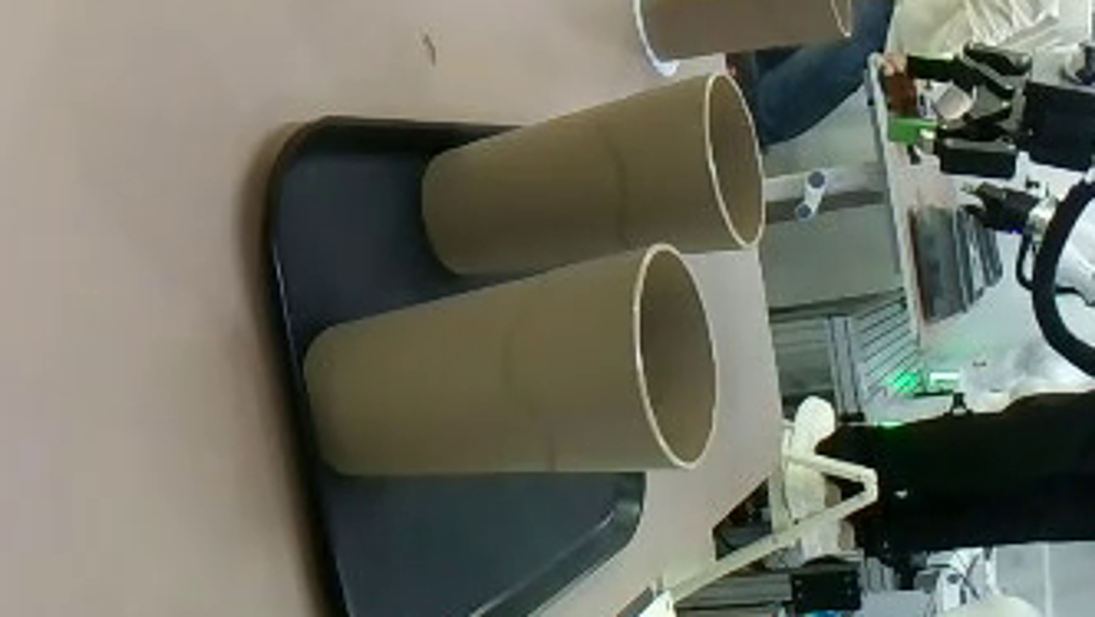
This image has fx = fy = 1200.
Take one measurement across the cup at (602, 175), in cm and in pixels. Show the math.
Actual size ≈ 16.3 cm
Edge pixels: (424, 195), (758, 159)
Size in pixels = √((758 - 424)² + (195 - 159)²) = 336 px
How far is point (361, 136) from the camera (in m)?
0.512
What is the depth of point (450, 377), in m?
0.433
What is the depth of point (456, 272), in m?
0.581
